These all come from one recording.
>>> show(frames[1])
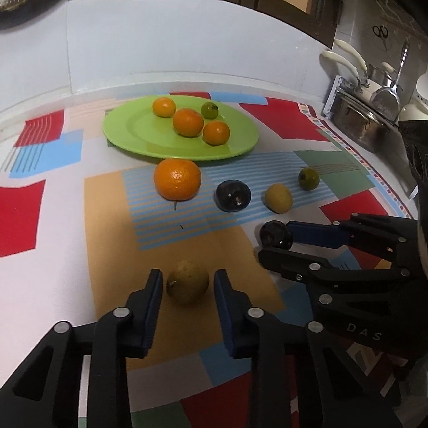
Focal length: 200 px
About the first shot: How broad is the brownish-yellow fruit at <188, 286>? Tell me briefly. Roughly 2.9 cm.
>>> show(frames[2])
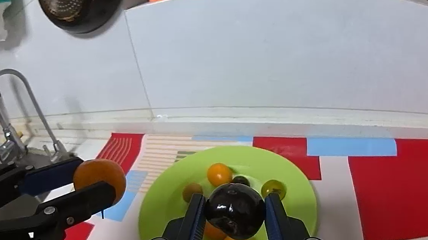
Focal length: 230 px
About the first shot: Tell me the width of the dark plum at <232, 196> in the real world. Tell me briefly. About 3.3 cm.
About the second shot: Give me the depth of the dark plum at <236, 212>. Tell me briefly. Depth: 10.5 cm.
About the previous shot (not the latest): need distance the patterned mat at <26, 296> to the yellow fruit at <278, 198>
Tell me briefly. 22.8 cm or so.
